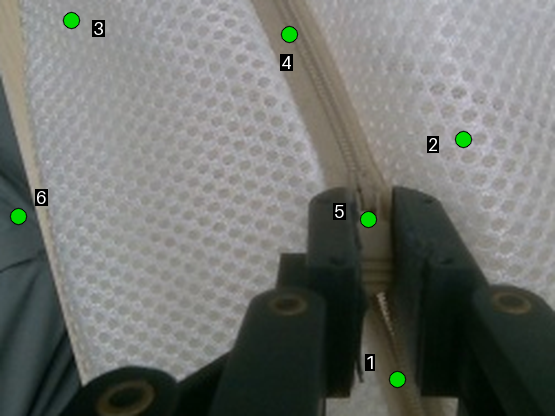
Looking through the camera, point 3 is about 5.6 inches away.
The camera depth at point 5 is 3.7 inches.
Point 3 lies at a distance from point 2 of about 4.5 inches.
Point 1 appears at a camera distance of 3.6 inches.
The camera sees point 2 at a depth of 4.6 inches.
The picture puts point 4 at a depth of 4.3 inches.
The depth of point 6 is 9.4 inches.
